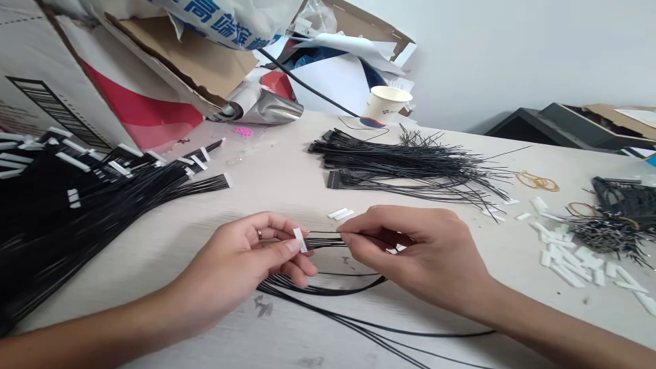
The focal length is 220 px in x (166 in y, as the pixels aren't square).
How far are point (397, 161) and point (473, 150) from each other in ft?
0.51

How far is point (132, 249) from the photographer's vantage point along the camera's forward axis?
176 millimetres

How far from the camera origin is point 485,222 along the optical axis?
1.098 ft

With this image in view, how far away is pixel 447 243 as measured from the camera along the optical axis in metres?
0.15

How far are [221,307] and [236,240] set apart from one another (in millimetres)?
54

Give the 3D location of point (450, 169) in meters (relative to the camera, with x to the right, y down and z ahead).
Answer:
(0.188, -0.031, 0.387)

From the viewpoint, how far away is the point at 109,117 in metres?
0.18

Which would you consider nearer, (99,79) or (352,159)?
(99,79)

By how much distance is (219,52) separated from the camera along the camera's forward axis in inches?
10.55

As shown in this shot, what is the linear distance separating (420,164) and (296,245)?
0.28 m

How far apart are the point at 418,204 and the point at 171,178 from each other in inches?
12.69

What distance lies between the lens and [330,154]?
13.88 inches

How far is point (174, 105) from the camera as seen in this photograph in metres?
0.25

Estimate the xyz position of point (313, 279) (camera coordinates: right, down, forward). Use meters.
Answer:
(-0.014, 0.121, 0.206)

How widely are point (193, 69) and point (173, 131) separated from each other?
108 millimetres

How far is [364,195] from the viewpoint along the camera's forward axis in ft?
1.01

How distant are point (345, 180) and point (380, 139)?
0.579 ft

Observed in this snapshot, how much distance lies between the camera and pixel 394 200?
0.32 metres

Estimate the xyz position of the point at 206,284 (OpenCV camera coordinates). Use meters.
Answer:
(-0.074, 0.081, 0.120)
